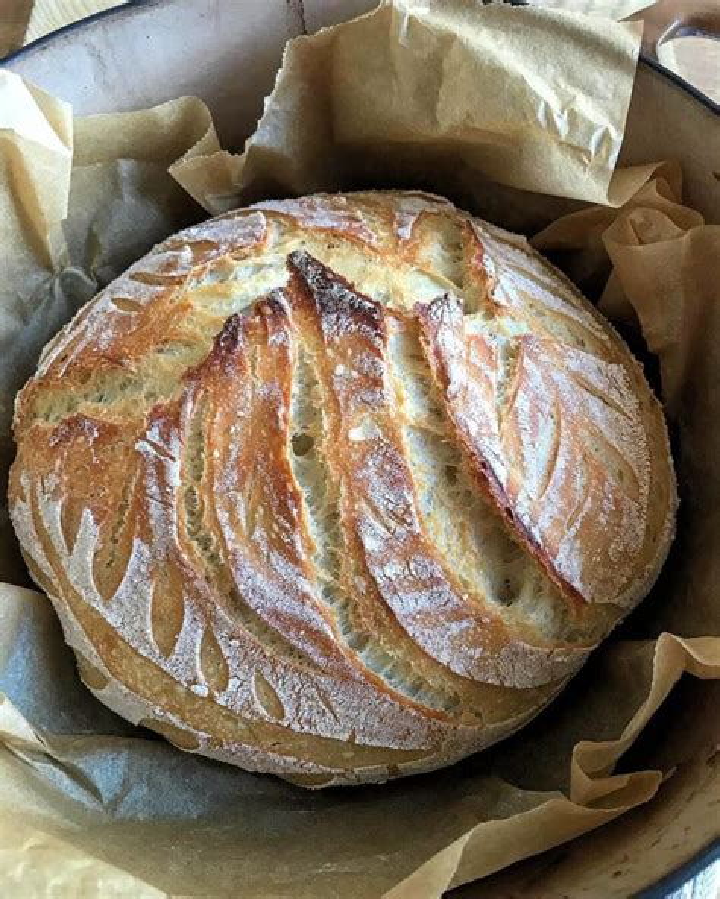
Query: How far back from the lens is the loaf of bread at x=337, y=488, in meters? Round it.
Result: 0.52 m.
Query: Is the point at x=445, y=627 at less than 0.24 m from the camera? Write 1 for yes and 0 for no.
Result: 0
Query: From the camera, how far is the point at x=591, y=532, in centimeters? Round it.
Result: 53 cm.
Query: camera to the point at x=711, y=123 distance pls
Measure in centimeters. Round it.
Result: 55 cm.
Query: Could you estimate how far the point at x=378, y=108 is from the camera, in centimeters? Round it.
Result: 59 cm.
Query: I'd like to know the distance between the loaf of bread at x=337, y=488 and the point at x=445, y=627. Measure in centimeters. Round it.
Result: 6 cm.
